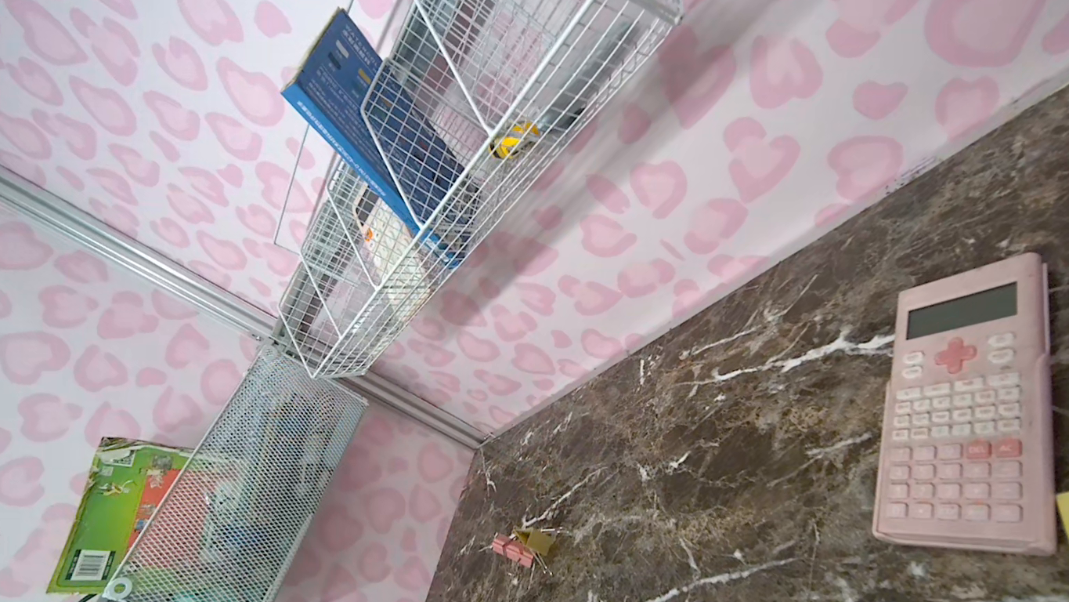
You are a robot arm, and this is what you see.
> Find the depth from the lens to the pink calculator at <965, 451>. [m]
0.283
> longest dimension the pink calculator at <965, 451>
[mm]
160
